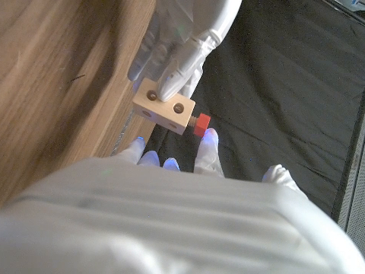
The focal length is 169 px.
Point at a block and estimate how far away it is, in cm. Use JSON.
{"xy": [163, 106], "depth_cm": 17.4}
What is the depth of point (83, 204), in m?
0.061
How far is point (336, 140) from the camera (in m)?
0.723
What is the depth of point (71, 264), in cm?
4.8
